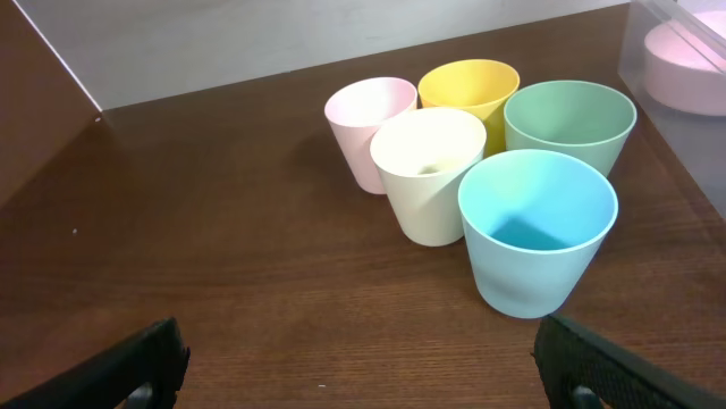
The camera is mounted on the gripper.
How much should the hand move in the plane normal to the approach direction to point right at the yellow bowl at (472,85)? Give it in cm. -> Move 9.4 cm right and 2.4 cm up.
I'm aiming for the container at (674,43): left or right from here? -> The answer is right.
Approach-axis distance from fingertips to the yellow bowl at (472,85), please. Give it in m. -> About 0.264 m, forward only.
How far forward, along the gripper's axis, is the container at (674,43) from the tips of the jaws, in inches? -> Approx. 9.7 in.
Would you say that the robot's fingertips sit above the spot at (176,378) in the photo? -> Yes.
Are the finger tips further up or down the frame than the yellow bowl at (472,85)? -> The finger tips are further down in the frame.
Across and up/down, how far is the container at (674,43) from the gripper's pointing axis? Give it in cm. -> Shift 24.6 cm right and 6.0 cm up.
